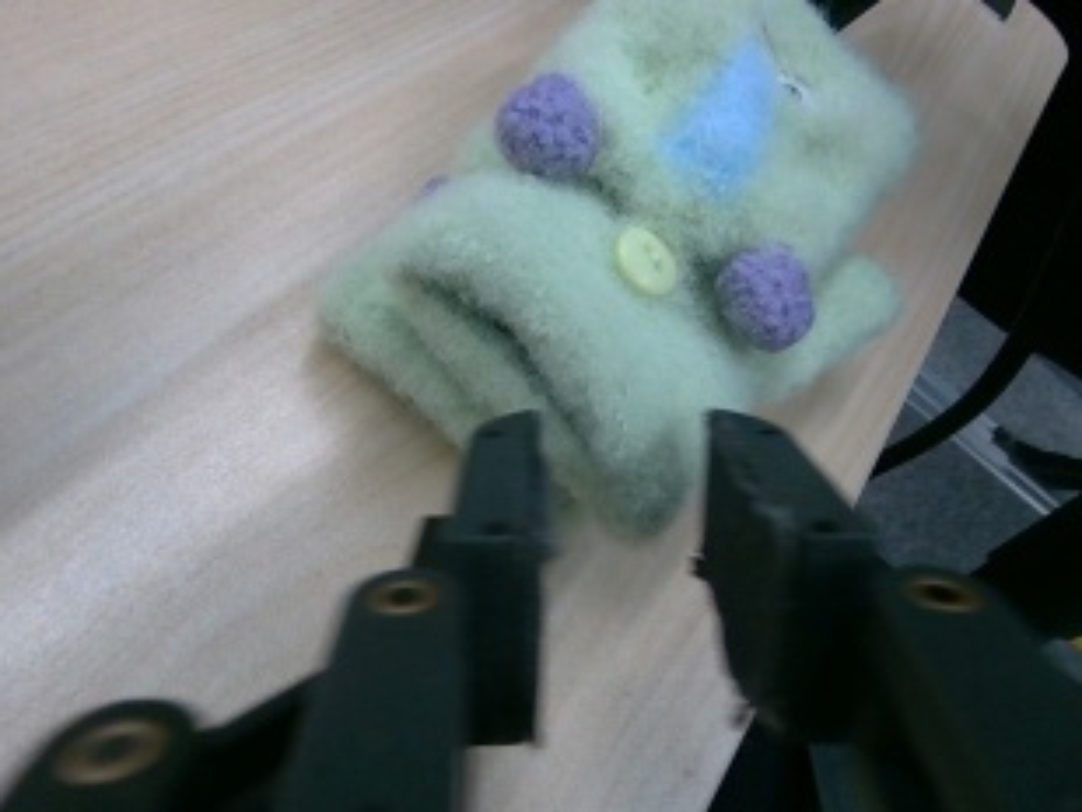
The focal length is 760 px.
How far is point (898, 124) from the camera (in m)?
0.144
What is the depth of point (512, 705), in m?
0.076
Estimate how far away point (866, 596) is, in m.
0.073
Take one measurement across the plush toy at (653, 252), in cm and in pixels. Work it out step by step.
Real span ~ 6.8 cm
Opposite edges: (502, 110), (795, 386)
Span in the image = sqrt((795 - 502)**2 + (386 - 110)**2) = 403 px
